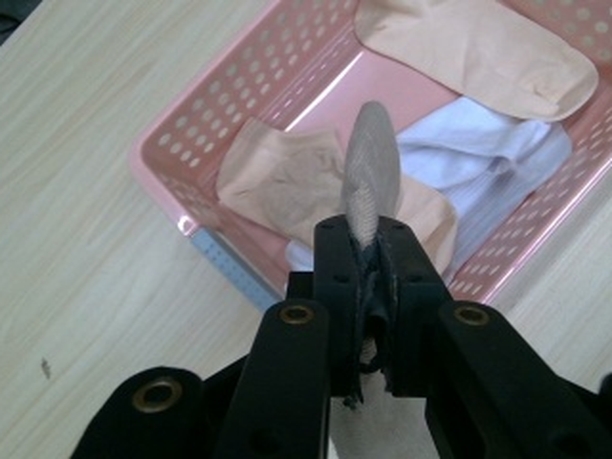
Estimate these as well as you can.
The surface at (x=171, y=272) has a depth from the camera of 32.4 centimeters.
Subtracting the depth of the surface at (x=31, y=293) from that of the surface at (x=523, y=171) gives -4.9 centimeters.
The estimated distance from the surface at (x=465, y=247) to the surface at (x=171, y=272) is 22.1 centimeters.
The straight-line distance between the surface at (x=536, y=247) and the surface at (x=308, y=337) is 19.4 centimeters.
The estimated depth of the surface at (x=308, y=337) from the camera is 6.8 centimeters.
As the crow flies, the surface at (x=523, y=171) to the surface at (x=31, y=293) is 38.3 centimeters.
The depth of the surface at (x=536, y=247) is 21.8 centimeters.
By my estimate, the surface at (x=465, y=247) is 29.4 centimeters from the camera.
